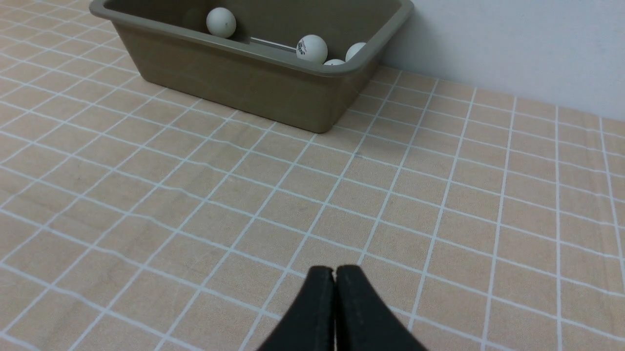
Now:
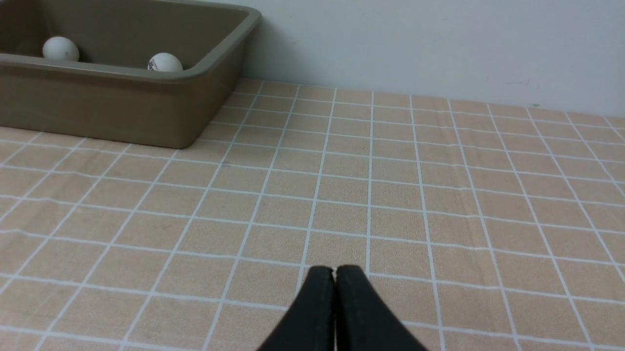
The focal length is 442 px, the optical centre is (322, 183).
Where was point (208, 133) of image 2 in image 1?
[345, 121]
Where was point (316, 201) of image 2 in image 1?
[443, 208]
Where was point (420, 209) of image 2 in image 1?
[553, 238]
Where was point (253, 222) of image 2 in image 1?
[380, 219]
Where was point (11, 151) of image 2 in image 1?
[177, 114]
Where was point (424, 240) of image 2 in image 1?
[553, 272]
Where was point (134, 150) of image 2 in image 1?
[277, 128]
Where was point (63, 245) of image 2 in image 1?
[216, 210]
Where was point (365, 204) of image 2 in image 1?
[494, 221]
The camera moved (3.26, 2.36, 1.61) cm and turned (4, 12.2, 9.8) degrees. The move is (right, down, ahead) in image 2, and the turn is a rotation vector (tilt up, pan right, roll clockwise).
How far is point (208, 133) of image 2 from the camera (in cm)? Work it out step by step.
In image 1: (345, 121)
Lens distortion: small
Corrected for the turn = (345, 121) rotated by (-4, -12.2, -9.8) degrees = (242, 157)
Shift in x = 242 - 208 = 34 px
Pixels from centre = 242 - 322 = -80 px
Depth = (focal length * move right - pixels from centre * move ahead) / shift = (442 * 3.26 - (-80) * 1.61) / 34 = (1440.92 - (-128.8)) / 34 = 1569.72 / 34 = 46.2 cm
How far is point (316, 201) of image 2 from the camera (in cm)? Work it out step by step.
In image 1: (443, 208)
Lens distortion: small
Corrected for the turn = (443, 208) rotated by (-4, -12.2, -9.8) degrees = (352, 225)
Shift in x = 352 - 316 = 36 px
Pixels from centre = 352 - 322 = 30 px
Depth = (focal length * move right - pixels from centre * move ahead) / shift = (442 * 3.26 - 30 * 1.61) / 36 = (1440.92 - 48.3) / 36 = 1392.62 / 36 = 38.7 cm
